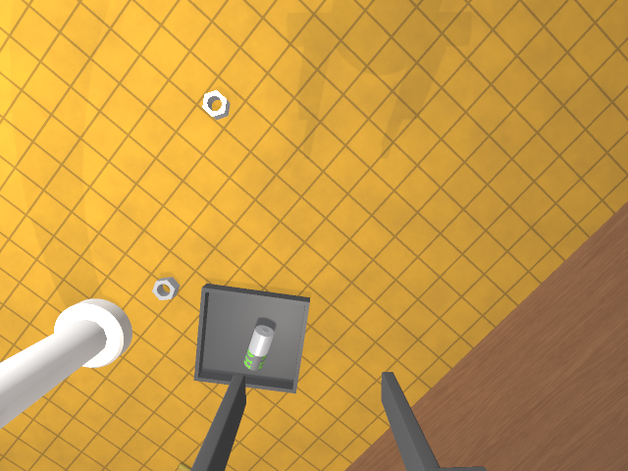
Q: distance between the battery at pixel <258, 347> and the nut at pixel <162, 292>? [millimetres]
145 millimetres
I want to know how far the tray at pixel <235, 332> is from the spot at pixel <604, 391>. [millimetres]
1855 millimetres
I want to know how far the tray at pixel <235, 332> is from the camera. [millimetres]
362 millimetres
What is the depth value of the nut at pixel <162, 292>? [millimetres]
349 millimetres
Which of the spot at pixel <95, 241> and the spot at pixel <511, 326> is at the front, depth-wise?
the spot at pixel <95, 241>
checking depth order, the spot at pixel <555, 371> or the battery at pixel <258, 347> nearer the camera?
the battery at pixel <258, 347>
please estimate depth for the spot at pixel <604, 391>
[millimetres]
1273 millimetres
